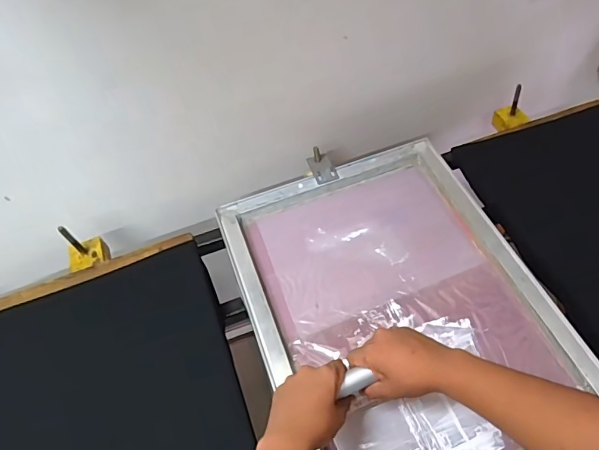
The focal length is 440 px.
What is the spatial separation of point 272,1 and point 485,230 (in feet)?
2.058

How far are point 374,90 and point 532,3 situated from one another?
0.396 m

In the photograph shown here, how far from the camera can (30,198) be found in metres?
1.011

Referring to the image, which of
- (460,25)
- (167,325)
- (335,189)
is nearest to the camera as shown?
(167,325)

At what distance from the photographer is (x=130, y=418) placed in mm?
628

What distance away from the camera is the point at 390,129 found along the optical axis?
115.3 cm

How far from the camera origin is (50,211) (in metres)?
1.039

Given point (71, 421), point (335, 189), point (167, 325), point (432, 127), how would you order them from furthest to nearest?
point (432, 127), point (335, 189), point (167, 325), point (71, 421)

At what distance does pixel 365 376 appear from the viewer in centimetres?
54.1

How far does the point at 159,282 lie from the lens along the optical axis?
74.2 cm

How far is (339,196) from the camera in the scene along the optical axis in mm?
914

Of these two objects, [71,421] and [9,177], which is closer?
[71,421]

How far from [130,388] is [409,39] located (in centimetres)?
90.2

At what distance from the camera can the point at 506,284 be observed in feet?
2.342

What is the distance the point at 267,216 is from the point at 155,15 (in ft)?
1.390

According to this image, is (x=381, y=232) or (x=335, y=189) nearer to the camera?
(x=381, y=232)

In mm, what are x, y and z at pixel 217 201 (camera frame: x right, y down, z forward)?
(-184, -47, 1146)

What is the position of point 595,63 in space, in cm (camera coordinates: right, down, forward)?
(80.2, -43.5, 113.6)

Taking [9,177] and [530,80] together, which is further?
[530,80]

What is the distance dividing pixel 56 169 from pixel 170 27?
0.361 meters

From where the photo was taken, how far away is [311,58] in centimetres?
104.0

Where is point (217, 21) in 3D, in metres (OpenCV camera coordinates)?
(-0.147, -0.394, 0.989)

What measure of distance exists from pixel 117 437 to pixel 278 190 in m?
0.509
